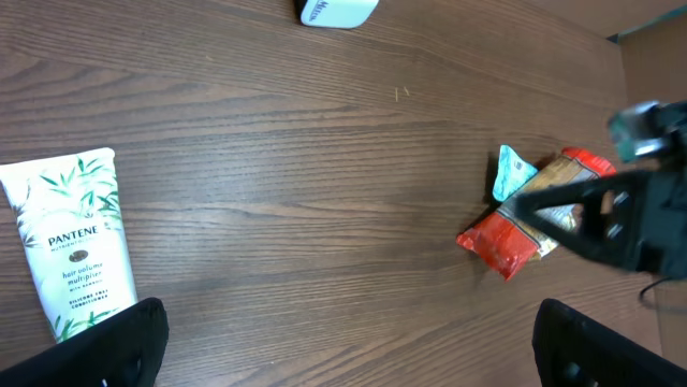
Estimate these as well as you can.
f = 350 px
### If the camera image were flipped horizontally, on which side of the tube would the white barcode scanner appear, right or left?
Left

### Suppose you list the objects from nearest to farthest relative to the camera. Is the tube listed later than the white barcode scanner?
No

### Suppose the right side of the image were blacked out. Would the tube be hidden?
No

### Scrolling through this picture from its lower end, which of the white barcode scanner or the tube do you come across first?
The tube

